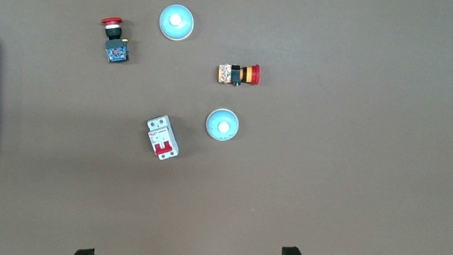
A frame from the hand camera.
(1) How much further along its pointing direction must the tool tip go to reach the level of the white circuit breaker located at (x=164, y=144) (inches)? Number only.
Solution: 16.4
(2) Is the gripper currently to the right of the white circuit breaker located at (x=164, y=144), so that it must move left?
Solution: yes
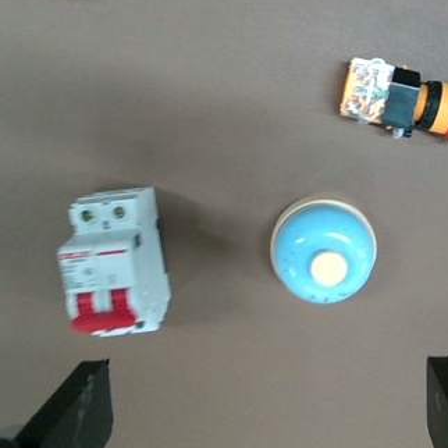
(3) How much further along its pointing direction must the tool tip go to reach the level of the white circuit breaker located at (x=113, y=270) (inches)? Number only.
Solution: 4.2
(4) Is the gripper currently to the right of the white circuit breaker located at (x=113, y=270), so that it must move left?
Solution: yes
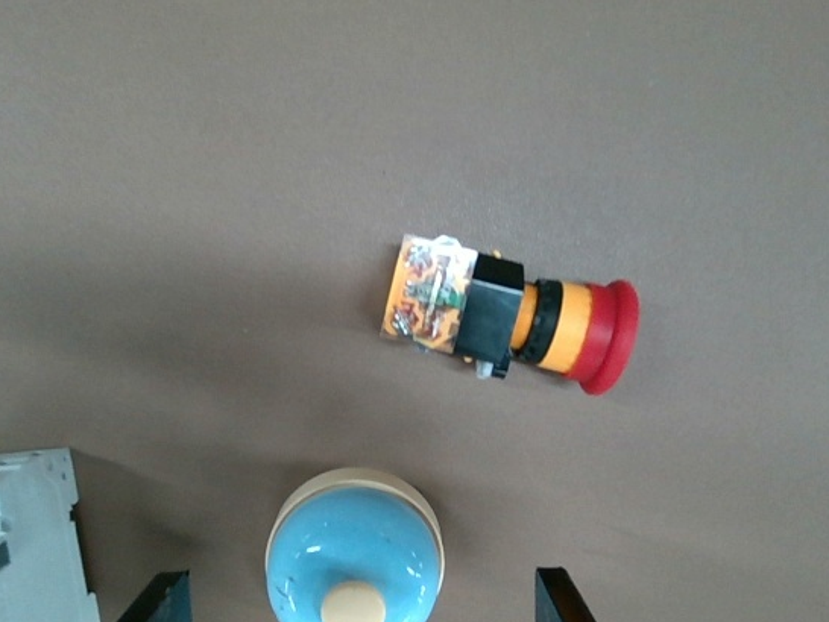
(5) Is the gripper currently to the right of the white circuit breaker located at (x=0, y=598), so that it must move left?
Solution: yes
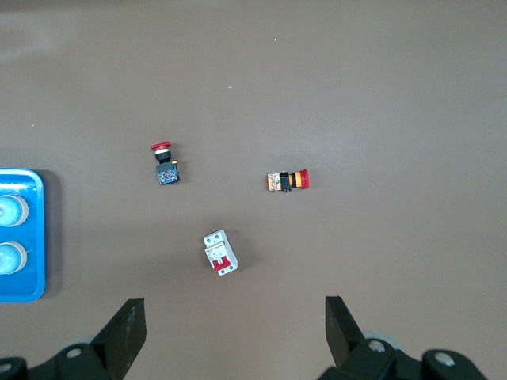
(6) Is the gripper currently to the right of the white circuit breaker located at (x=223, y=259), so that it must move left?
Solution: yes
